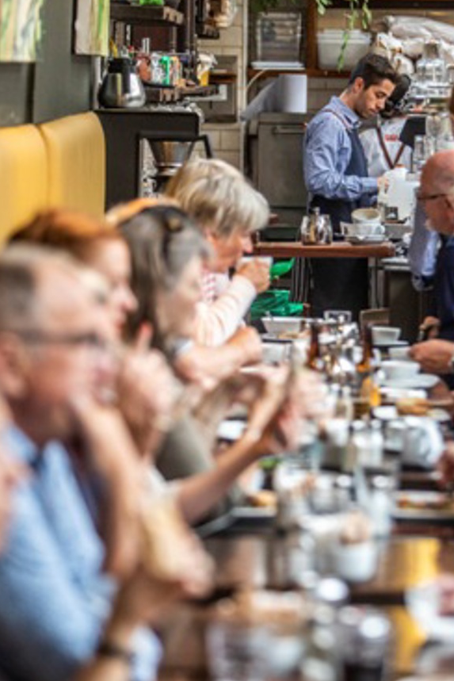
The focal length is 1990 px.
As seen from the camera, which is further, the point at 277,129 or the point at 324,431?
the point at 277,129

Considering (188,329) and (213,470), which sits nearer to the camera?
(213,470)

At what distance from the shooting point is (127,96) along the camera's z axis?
8.09 metres

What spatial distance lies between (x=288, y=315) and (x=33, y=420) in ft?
19.2

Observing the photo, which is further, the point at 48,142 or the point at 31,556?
the point at 48,142

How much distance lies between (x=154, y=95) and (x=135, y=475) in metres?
5.88

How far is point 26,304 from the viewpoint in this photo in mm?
2776

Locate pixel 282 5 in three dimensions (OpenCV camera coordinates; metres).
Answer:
(0.35, -2.15, 12.67)

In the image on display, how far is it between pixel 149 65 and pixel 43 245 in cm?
505

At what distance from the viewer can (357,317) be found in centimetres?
980

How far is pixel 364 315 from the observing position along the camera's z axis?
6.72 m

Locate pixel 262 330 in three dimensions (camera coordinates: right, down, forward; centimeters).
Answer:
(15, -4, 842)

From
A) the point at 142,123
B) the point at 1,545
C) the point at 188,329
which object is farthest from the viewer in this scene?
the point at 142,123

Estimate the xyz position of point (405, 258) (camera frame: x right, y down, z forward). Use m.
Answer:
(0.80, -0.37, 8.93)

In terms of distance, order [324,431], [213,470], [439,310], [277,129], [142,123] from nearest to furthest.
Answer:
[213,470], [324,431], [439,310], [142,123], [277,129]

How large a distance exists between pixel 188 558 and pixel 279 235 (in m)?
7.76

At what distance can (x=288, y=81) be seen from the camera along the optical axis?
1189 centimetres

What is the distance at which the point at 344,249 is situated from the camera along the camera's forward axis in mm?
9018

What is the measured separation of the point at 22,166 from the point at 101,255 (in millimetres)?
1306

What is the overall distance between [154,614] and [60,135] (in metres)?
3.77

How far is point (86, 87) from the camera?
788cm

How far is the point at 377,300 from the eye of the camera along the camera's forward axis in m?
9.34

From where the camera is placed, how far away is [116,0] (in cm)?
835
